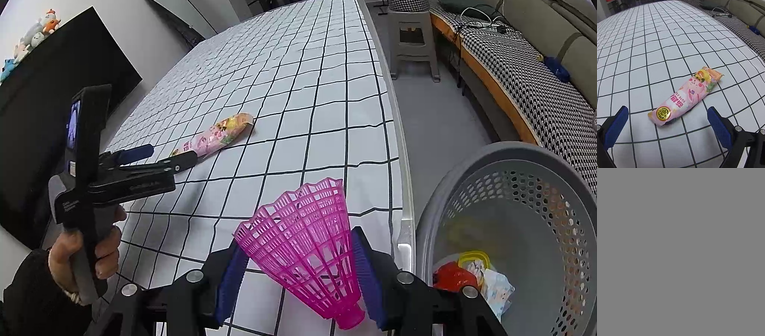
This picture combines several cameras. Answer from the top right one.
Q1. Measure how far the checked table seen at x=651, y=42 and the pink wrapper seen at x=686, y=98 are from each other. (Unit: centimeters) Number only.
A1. 18.9

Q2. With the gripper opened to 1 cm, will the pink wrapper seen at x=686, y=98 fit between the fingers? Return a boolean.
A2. False

